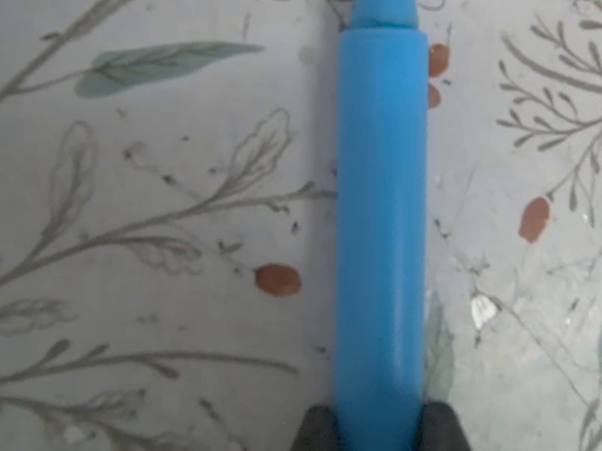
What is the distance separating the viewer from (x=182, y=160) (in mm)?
94

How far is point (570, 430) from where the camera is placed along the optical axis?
0.357 ft

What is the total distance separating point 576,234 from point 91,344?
3.54 inches

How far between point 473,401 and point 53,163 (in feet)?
0.28

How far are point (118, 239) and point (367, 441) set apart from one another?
5.2 cm

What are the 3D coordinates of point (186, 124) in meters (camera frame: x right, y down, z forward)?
(-0.019, -0.017, 0.092)

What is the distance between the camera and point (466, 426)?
10.7 cm

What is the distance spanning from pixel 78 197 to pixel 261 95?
33mm

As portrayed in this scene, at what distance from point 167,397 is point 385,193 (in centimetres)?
5.2

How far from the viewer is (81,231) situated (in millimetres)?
96

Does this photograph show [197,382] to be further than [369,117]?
Yes

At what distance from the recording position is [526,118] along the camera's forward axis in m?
0.09

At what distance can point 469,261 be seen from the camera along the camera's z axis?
0.10 meters

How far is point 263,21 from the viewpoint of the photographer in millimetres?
89

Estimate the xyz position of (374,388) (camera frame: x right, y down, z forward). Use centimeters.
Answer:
(1.2, 2.4, 9.0)

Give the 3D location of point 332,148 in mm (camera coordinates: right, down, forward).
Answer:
(6, -13, 94)

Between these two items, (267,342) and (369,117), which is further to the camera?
(267,342)

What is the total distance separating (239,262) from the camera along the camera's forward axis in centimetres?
9.8

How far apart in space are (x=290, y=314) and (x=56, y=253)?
0.04 meters

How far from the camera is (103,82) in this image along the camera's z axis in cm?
9.1
